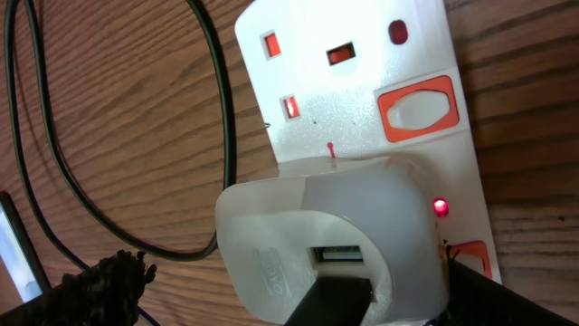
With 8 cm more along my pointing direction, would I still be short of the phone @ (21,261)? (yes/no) yes
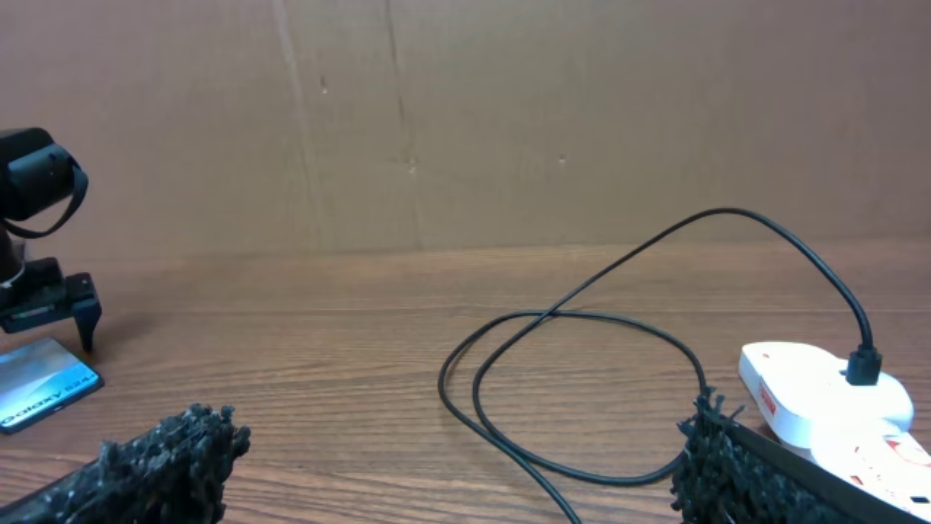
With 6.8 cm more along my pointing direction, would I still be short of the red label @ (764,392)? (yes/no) yes
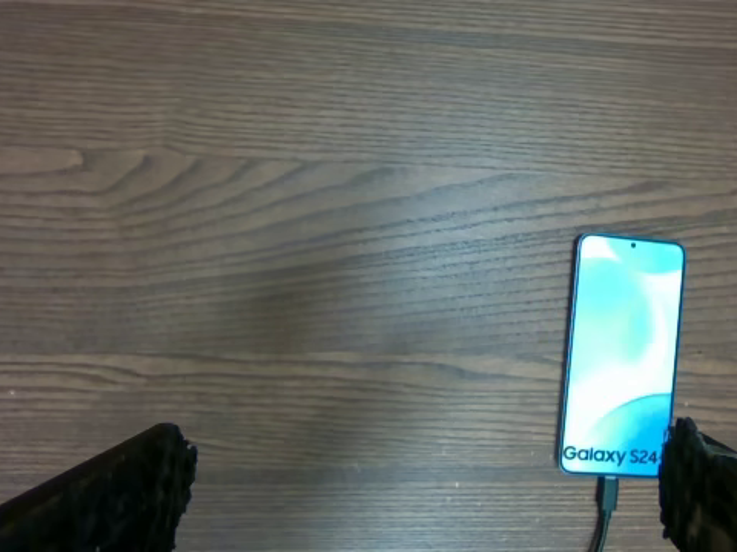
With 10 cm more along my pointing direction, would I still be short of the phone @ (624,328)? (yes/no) yes
